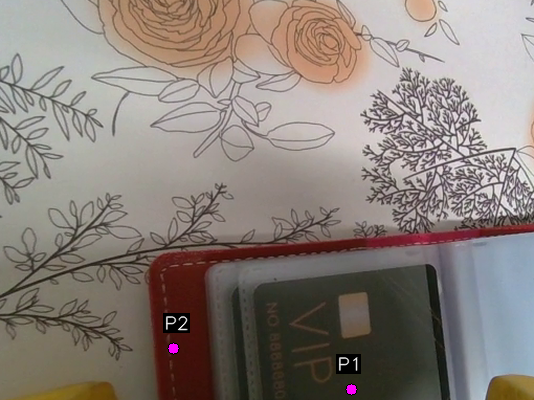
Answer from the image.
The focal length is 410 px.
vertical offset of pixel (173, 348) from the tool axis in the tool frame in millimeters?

7 up

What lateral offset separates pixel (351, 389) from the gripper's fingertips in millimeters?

9 to the right

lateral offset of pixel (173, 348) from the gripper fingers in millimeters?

34 to the left

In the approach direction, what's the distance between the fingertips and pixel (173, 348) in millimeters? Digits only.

6

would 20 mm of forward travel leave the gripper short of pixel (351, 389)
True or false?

False

